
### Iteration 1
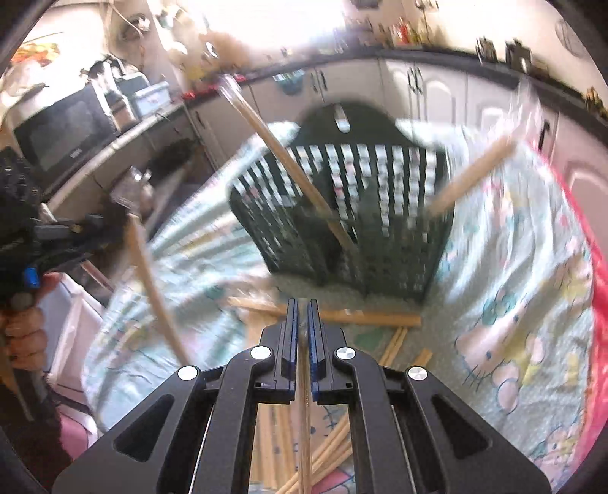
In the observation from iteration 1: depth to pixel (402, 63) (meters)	0.830

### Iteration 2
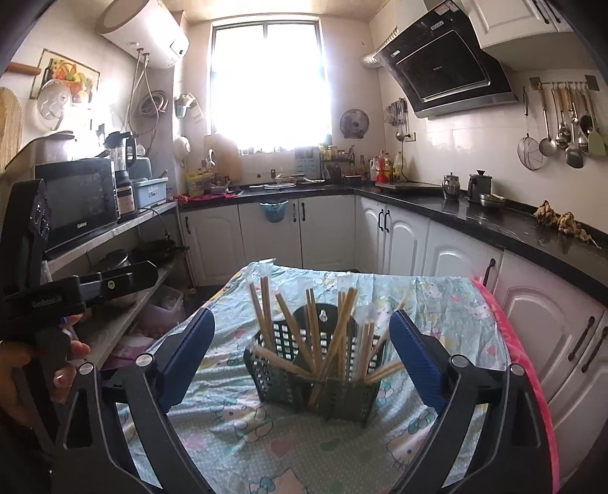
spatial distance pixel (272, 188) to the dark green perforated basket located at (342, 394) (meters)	1.612
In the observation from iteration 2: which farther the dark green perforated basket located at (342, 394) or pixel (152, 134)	pixel (152, 134)
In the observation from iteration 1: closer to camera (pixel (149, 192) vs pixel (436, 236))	pixel (436, 236)
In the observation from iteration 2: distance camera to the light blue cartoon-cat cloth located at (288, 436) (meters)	0.248
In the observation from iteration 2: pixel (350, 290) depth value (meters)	0.272
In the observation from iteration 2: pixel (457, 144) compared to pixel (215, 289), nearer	pixel (457, 144)
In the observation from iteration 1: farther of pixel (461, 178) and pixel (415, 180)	pixel (415, 180)
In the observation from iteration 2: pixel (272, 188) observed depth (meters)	1.699
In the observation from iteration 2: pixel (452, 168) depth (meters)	1.222
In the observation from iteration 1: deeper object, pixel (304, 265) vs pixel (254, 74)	pixel (254, 74)
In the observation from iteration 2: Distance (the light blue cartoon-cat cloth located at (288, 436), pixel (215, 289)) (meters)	1.528
